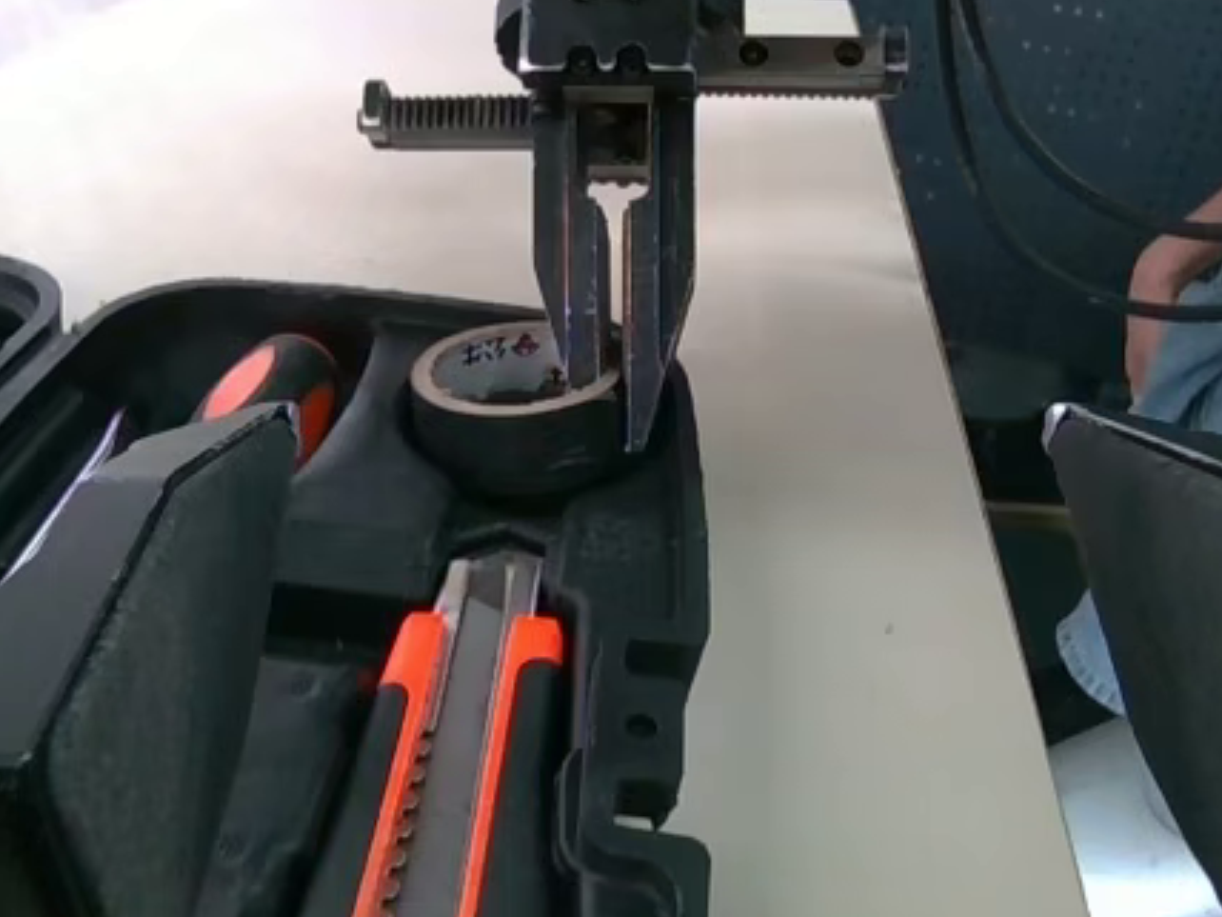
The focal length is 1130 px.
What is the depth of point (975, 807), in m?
0.190
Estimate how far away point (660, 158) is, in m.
0.227
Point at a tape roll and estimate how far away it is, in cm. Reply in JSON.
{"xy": [501, 424], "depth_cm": 22.2}
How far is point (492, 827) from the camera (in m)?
0.158
